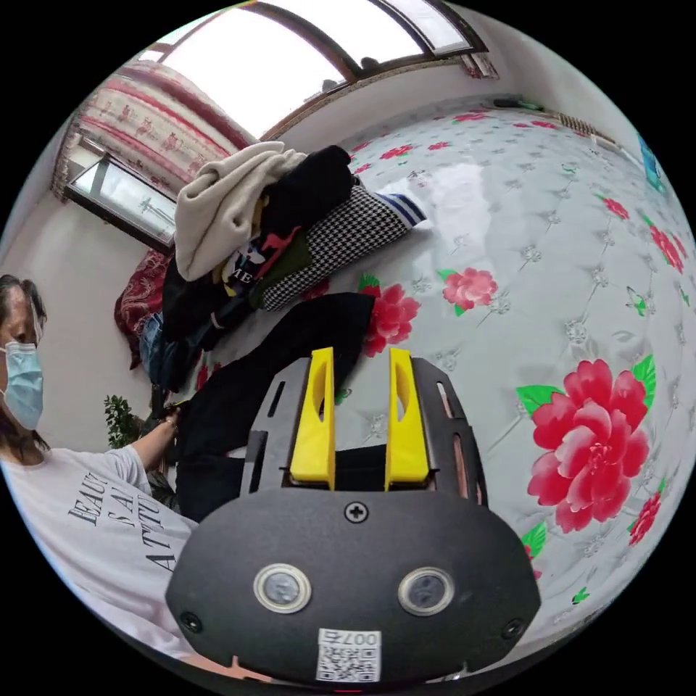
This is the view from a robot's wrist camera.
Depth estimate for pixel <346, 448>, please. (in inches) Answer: Maybe 9.8 in.
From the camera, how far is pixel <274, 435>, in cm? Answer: Approximately 7.0 cm.
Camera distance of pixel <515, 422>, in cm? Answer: Looks like 16.1 cm.
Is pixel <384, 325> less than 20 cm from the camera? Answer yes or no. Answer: no
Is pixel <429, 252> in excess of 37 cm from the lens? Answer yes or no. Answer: no
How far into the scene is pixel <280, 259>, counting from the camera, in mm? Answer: 343 mm.
